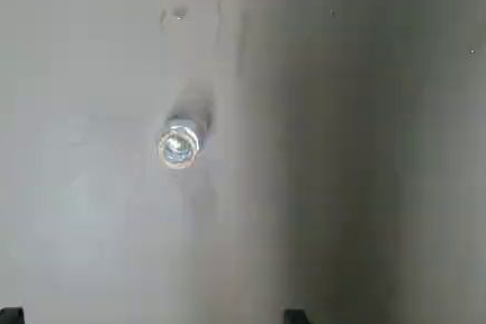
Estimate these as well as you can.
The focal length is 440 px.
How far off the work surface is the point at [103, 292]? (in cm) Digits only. 0.0
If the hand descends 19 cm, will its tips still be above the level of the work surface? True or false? true
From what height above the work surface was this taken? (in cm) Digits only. 57.3
